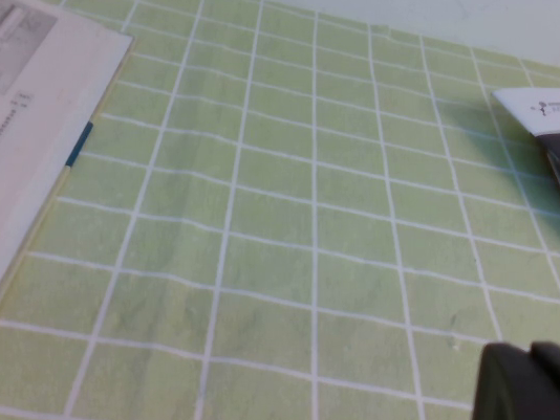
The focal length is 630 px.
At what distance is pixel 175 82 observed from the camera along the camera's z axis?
1.446 ft

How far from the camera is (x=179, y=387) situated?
0.910 ft

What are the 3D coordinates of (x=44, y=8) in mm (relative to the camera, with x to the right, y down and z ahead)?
(-167, -143, 456)

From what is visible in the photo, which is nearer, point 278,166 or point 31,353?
point 31,353

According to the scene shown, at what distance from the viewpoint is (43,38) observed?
0.430 metres

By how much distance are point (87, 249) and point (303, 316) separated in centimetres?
11.4

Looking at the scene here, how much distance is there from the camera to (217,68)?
0.467 meters

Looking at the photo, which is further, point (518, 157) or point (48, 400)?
point (518, 157)

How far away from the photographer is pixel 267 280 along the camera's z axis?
1.095ft

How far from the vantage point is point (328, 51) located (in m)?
0.526

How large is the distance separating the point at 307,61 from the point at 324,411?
304 mm

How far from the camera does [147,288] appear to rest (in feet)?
1.018

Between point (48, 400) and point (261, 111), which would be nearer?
point (48, 400)

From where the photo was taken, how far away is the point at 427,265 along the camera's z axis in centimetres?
37.3

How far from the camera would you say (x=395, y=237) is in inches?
15.10

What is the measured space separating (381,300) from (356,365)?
1.85 inches

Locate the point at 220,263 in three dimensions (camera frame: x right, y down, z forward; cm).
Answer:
(-3.1, 2.8, 33.4)

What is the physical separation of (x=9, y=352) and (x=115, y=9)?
305 mm

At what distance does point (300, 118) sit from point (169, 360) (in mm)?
219

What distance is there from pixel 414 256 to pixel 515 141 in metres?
0.177

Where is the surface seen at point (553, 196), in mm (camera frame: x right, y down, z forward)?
(193, -10, 455)
